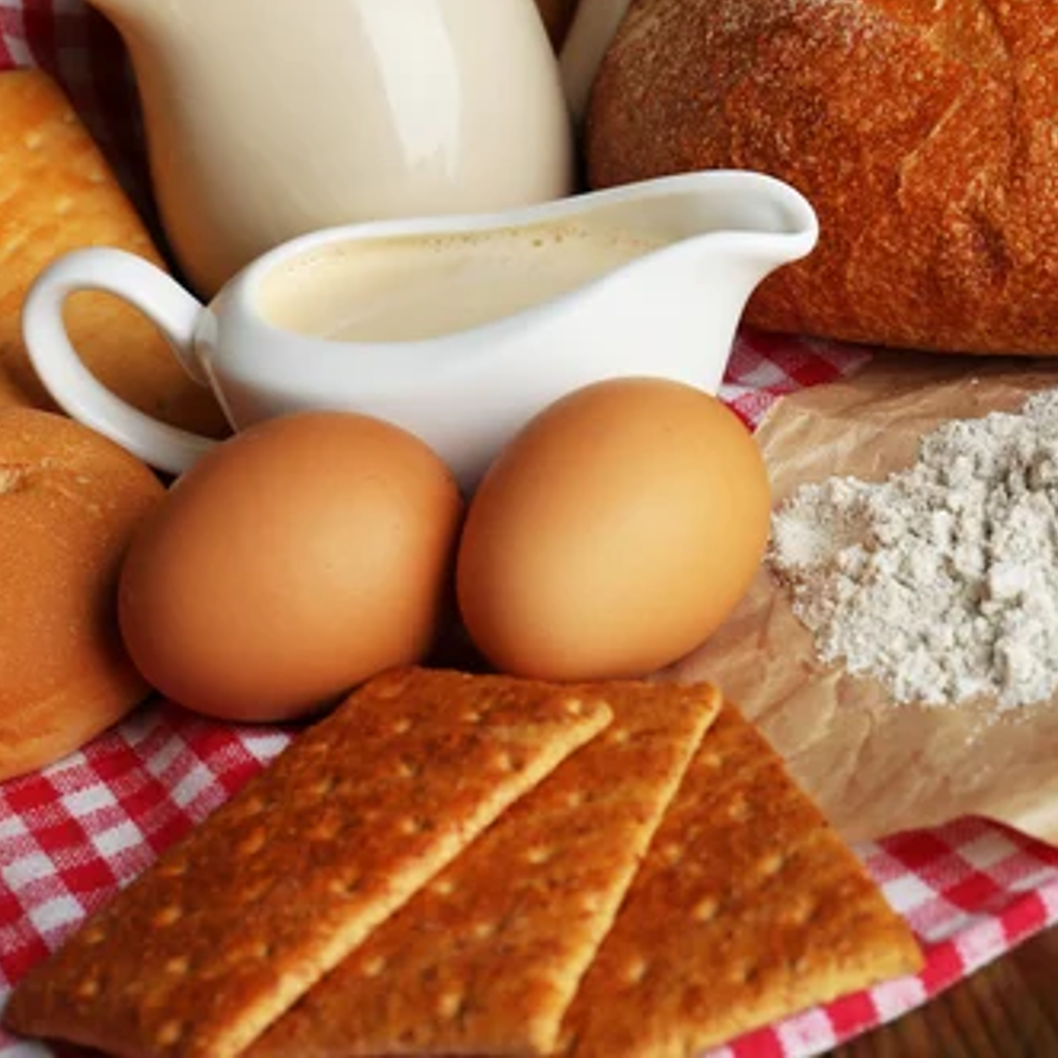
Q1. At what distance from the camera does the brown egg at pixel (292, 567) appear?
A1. The scene depth at the brown egg at pixel (292, 567) is 51.3 centimeters.

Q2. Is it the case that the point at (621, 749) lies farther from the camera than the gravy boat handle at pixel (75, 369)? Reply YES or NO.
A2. NO.

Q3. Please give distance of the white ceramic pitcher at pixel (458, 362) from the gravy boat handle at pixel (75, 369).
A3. The segment joining the white ceramic pitcher at pixel (458, 362) and the gravy boat handle at pixel (75, 369) has a length of 8.0 centimeters.

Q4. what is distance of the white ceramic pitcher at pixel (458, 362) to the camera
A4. The estimated depth of the white ceramic pitcher at pixel (458, 362) from the camera is 54.6 centimeters.

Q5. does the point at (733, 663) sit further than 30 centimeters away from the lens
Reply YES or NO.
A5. YES.

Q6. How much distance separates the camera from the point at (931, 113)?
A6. The scene depth at the point at (931, 113) is 59.5 centimeters.

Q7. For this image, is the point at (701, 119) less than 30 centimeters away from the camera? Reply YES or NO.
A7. NO.

